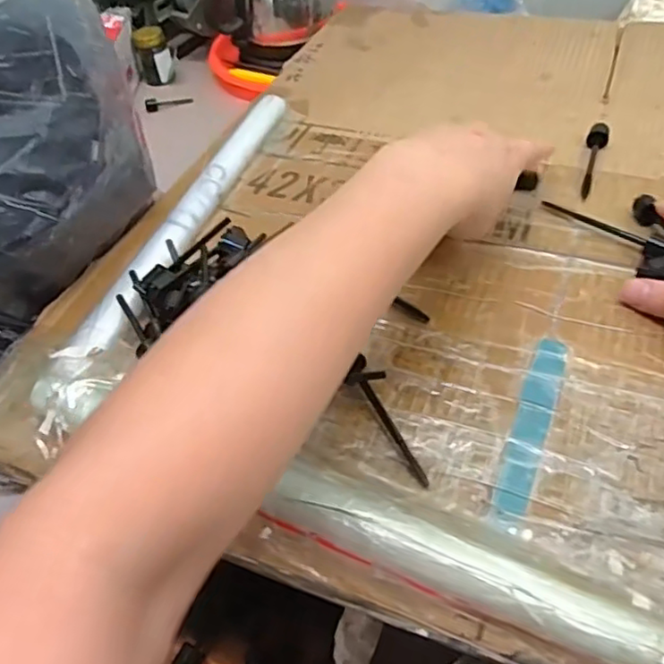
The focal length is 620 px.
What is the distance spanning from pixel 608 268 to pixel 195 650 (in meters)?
0.331

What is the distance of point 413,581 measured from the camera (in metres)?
0.244

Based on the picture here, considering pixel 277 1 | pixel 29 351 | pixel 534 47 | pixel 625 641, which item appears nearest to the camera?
pixel 625 641

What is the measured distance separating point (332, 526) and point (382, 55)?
19.67 inches

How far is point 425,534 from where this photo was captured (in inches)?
9.77

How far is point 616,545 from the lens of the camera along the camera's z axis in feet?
0.826

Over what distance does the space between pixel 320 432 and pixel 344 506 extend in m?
0.052

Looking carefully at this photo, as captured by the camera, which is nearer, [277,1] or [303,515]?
[303,515]

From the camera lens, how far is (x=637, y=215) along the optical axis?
0.388 m

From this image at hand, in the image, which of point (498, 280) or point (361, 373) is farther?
point (498, 280)

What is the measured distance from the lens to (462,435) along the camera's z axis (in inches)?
11.63

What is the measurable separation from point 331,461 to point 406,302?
0.109m

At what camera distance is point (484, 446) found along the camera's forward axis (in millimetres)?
290

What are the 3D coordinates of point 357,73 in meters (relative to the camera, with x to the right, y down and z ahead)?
(0.024, -0.243, 0.579)

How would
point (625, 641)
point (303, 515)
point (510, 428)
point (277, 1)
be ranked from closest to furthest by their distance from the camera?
point (625, 641), point (303, 515), point (510, 428), point (277, 1)

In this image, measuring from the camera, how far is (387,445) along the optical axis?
0.972 ft

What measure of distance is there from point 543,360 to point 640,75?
0.355 metres

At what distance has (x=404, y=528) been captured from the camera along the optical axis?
0.822 ft

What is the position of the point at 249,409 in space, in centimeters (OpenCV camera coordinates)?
(-2.6, 2.4, 19.2)

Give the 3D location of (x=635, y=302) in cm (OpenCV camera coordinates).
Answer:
(16.4, -1.6, 33.3)

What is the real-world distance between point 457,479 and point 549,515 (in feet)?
0.136

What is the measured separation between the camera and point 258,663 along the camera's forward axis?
0.357 metres

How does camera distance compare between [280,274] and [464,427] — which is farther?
[464,427]
